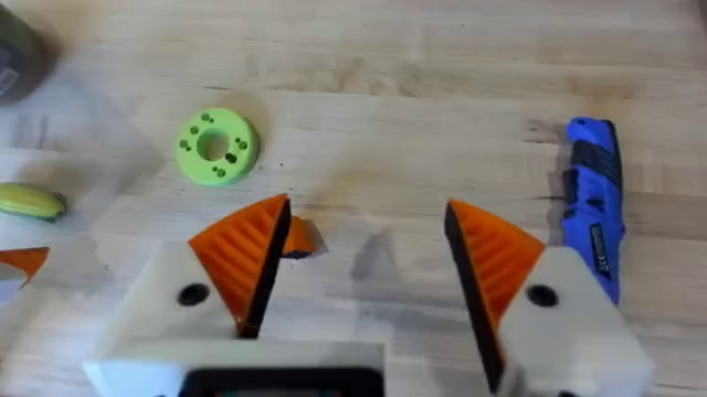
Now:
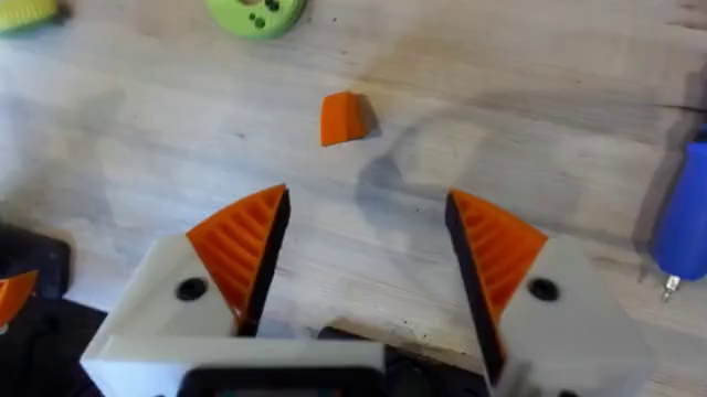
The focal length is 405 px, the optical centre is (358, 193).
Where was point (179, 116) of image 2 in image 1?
[149, 257]
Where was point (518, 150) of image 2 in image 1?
[440, 247]
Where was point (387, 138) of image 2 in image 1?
[332, 253]
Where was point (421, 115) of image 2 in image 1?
[357, 229]
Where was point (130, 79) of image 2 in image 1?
[107, 232]
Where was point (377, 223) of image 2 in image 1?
[332, 330]
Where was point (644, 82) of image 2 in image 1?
[519, 182]
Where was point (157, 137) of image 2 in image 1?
[127, 279]
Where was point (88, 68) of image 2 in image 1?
[69, 227]
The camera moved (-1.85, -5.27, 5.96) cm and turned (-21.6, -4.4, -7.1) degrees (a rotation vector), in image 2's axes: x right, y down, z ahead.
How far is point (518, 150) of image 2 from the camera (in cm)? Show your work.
In image 1: (440, 247)
Lens distortion: small
Without the rotation = (440, 247) rotated by (21.6, 4.4, 7.1) degrees = (477, 104)
Disparity in y = 104 − 150 = -46 px
Pixels from centre = 104 − 193 = -89 px
Depth = (focal length × move down − pixels from centre × move ahead) ÷ disparity = (405 × (-5.27) − (-89) × 5.96) ÷ (-46) = (-2134.35 − (-530.44)) ÷ (-46) = -1603.91 ÷ (-46) = 34.9 cm
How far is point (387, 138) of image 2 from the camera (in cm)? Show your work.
In image 1: (332, 253)
Lens distortion: small
Without the rotation = (332, 253) rotated by (21.6, 4.4, 7.1) degrees = (366, 97)
Disparity in y = 97 − 138 = -41 px
Pixels from centre = 97 − 193 = -96 px
Depth = (focal length × move down − pixels from centre × move ahead) ÷ disparity = (405 × (-5.27) − (-96) × 5.96) ÷ (-41) = (-2134.35 − (-572.16)) ÷ (-41) = -1562.19 ÷ (-41) = 38.1 cm
